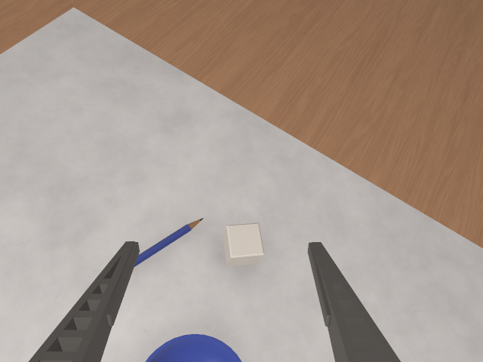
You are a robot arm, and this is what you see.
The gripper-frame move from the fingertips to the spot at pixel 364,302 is 148 millimeters to the right, 219 millimeters down and 165 millimeters forward.
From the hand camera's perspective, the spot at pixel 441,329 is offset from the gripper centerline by 245 millimeters down.
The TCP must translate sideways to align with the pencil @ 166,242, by 74 millimeters to the left.
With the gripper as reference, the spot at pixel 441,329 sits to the right.
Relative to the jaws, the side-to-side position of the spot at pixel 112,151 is 153 millimeters to the left.
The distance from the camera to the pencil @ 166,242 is 411 millimeters.
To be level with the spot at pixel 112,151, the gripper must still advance 290 millimeters.
